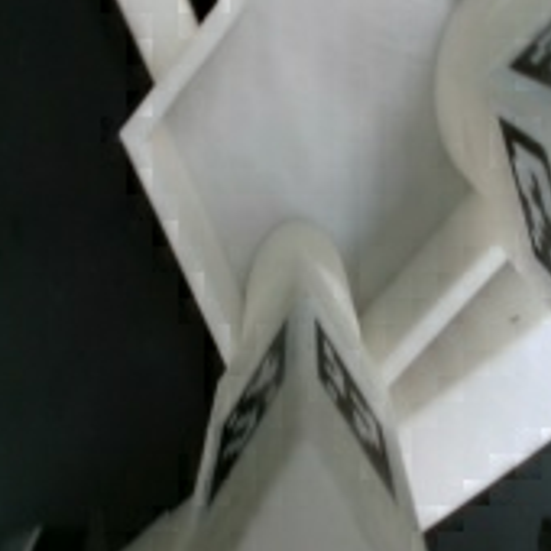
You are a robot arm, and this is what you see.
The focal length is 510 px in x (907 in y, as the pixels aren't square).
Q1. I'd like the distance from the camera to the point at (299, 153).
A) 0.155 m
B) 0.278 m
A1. A)

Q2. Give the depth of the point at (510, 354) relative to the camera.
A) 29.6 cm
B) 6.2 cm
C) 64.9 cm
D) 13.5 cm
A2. D)

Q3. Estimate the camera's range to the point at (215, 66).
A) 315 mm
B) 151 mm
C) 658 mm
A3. B)

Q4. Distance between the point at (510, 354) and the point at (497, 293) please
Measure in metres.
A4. 0.012 m.

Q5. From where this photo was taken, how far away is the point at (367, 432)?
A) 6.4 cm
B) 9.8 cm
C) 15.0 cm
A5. B)

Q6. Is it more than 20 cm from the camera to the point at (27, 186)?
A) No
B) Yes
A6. A)

